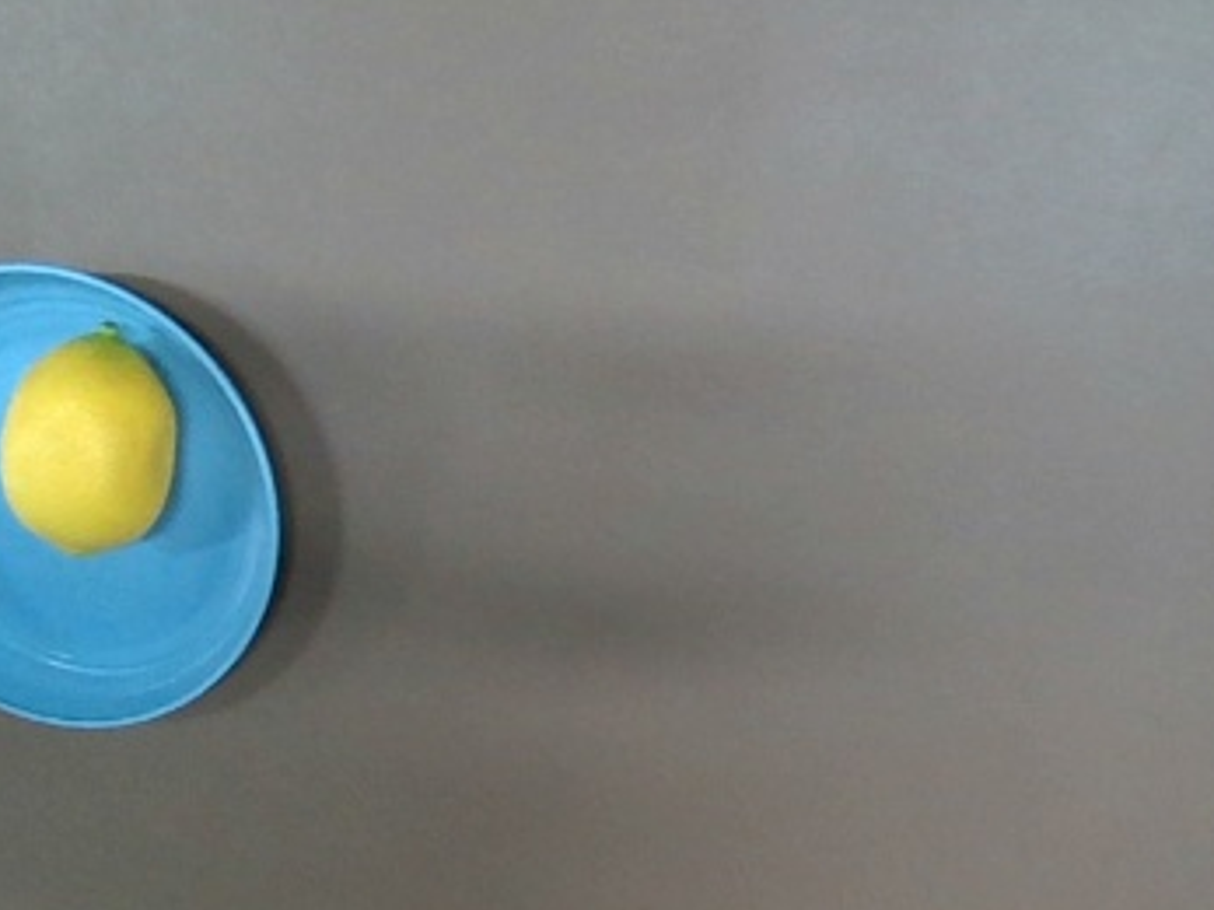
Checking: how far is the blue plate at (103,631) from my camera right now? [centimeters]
The distance from the camera to the blue plate at (103,631) is 59.1 centimeters.
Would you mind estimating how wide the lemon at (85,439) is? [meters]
The real-world width of the lemon at (85,439) is close to 0.076 meters.
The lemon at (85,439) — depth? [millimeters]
Measured from the camera, the lemon at (85,439) is 516 millimeters away.
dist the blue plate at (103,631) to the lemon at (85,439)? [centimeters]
A string stretched from the blue plate at (103,631) to the lemon at (85,439) would measure 11.1 centimeters.
